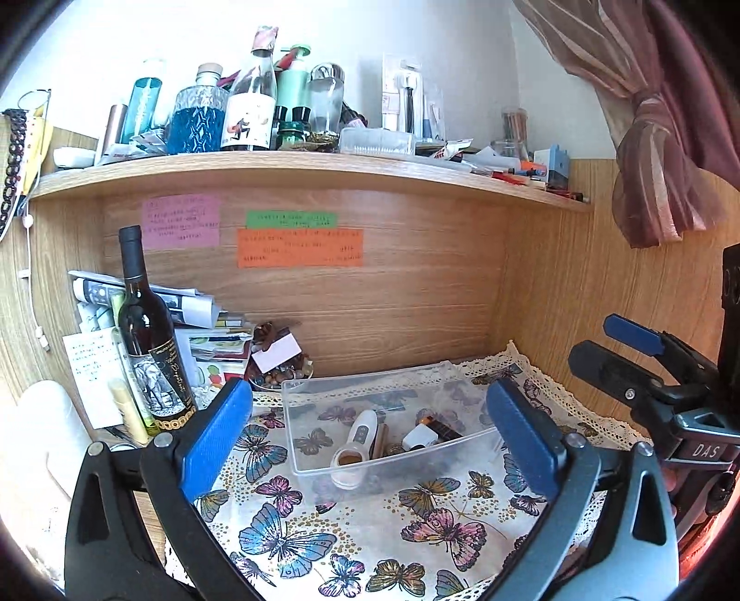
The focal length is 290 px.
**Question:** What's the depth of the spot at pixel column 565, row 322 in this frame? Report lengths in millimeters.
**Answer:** 411 millimeters

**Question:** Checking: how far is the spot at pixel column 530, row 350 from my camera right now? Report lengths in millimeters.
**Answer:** 493 millimeters

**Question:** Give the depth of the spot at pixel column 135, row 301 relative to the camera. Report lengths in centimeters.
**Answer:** 22.5 centimeters

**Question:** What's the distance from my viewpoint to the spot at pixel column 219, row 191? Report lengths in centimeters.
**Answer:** 36.9 centimeters

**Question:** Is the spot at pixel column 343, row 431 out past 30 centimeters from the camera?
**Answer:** yes

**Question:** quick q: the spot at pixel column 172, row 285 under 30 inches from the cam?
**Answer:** yes

